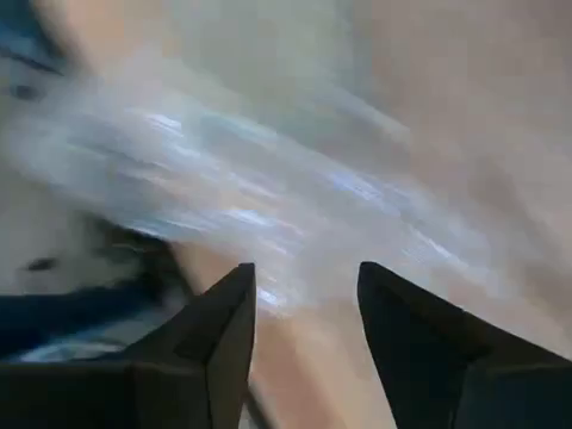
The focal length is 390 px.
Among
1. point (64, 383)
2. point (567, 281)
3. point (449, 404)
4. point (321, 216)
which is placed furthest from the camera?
point (321, 216)

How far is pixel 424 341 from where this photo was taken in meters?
0.071

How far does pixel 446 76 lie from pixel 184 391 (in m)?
0.237

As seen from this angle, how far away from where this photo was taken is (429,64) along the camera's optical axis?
0.233 meters

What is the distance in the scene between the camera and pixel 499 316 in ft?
0.755

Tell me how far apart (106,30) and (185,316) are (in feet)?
1.113

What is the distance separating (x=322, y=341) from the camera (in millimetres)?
275

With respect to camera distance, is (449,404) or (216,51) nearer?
(449,404)

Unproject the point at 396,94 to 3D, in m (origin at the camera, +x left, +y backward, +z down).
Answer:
(-0.068, -0.242, -0.074)

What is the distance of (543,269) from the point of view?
0.720 ft

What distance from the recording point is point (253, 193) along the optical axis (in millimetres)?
286

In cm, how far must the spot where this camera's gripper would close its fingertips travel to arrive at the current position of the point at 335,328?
17.4

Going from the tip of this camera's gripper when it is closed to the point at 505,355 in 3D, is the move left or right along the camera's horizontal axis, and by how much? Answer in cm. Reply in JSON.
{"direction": "right", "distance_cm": 2.7}

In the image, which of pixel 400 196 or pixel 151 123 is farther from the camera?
pixel 151 123

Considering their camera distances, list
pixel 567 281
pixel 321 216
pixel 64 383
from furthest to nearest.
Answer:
pixel 321 216 > pixel 567 281 > pixel 64 383

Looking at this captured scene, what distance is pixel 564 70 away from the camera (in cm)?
20.8

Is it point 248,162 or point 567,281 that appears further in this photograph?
point 248,162

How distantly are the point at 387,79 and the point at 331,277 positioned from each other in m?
0.134

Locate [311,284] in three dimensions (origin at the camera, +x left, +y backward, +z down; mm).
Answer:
(-18, -274, 49)

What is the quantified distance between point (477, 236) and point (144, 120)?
26.2cm

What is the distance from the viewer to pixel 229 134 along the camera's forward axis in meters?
0.289

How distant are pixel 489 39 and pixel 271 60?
0.135m

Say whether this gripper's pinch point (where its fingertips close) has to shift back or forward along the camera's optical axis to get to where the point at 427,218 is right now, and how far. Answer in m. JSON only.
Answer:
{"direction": "forward", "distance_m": 0.132}

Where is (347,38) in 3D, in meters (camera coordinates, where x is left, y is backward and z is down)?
(-0.039, -0.250, -0.113)

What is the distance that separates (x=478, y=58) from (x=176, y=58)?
0.213 metres

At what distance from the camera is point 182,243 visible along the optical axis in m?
0.315

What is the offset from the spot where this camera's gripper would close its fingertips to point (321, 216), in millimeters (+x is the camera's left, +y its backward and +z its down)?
(-17, -158, -18)
